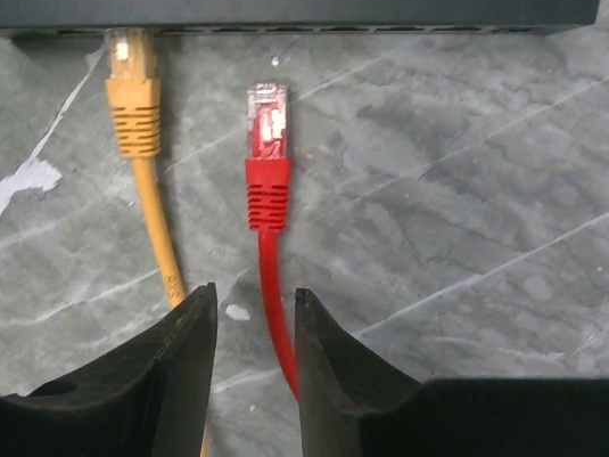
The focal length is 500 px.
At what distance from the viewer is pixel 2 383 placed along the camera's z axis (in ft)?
0.582

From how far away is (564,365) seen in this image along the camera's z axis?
0.170 m

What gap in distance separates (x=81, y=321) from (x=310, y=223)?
0.291 feet

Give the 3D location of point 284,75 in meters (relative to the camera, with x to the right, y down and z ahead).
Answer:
(-0.006, -0.045, 0.147)

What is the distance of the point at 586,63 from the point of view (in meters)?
0.145

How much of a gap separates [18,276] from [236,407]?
0.090m

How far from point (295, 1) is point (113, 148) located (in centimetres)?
7.4

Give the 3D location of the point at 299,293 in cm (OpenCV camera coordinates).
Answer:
(-0.2, 1.8, 13.9)

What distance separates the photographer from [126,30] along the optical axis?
0.127m

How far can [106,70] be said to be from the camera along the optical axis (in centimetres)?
14.7

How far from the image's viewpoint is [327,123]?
0.150 meters

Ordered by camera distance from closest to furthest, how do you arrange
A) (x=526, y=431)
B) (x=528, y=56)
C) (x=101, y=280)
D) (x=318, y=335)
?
(x=526, y=431)
(x=318, y=335)
(x=528, y=56)
(x=101, y=280)

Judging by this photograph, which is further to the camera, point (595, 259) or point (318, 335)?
point (595, 259)

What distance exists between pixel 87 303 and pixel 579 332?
0.167m

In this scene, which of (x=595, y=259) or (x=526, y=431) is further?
(x=595, y=259)

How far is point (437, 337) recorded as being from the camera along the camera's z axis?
0.168m

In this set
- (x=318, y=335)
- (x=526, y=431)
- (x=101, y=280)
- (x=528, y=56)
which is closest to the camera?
(x=526, y=431)

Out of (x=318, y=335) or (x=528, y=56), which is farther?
(x=528, y=56)

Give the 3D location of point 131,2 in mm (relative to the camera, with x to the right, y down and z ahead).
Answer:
(-42, -55, 118)

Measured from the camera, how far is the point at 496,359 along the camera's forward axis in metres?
0.170

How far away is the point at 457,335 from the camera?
16.8 centimetres

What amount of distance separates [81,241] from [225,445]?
92 mm

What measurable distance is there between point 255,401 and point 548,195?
119mm
